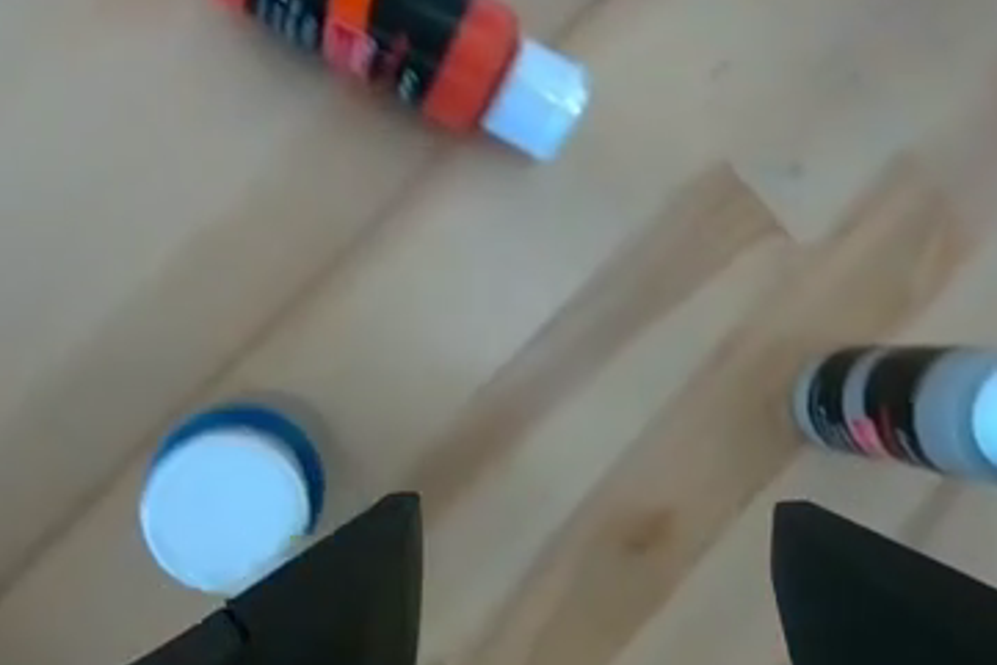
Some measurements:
Vertical direction in the photo, the orange bottle located at (388,12) to the blue bottle located at (230,498): down.
To come in line with the gripper, the orange bottle located at (388,12) has to travel across the image to the right.
Sliding the orange bottle located at (388,12) over to the grey bottle located at (973,412) would move it in the image in this vertical direction: down.
The correct sideways move for the gripper to line up with the grey bottle located at (973,412) is to the right.
In this photo, the way the blue bottle located at (230,498) must go, left or right, to reach the orange bottle located at (388,12) is right.
